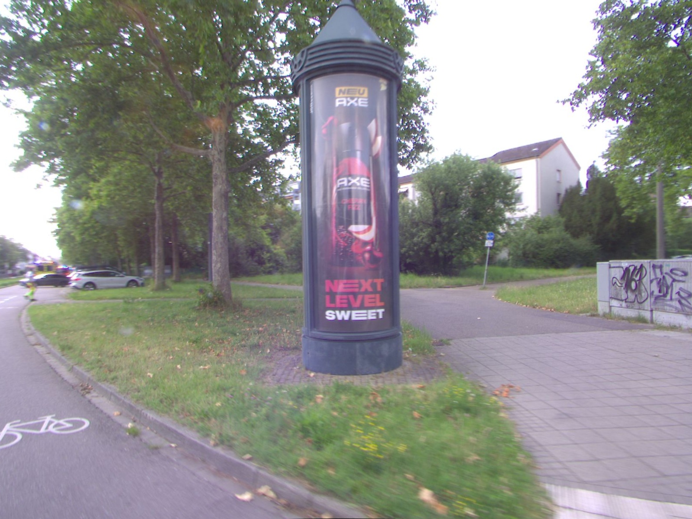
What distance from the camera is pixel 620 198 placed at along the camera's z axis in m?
42.1

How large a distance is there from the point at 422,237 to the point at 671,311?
65.9ft

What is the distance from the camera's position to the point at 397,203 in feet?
20.1

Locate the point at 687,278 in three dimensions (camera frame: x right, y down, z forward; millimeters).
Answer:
(7108, 380, 8911)

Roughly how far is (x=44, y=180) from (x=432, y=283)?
741 inches

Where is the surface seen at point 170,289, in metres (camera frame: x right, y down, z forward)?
(-8.95, 1.49, 21.53)

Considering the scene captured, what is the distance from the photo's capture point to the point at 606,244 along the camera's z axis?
45104mm

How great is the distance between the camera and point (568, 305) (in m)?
13.0

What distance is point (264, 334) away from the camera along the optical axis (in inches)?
347

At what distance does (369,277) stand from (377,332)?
2.43 feet

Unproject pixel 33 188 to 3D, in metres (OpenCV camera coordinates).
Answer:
(-12.20, -2.65, 16.49)

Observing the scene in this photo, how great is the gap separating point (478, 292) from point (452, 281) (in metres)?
4.58

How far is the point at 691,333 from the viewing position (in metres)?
8.55

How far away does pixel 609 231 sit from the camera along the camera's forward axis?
44061 millimetres

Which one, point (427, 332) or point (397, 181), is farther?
point (427, 332)

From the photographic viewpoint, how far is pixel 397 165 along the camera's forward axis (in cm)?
617

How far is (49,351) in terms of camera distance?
7.93 meters

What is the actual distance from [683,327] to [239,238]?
38.0 metres

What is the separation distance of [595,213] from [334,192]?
47.7 m

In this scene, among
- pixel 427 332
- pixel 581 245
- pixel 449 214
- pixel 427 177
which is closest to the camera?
pixel 427 332

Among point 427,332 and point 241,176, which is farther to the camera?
point 241,176

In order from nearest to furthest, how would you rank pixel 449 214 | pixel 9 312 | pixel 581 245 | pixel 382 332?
pixel 382 332, pixel 9 312, pixel 449 214, pixel 581 245

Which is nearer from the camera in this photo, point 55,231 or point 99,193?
point 99,193
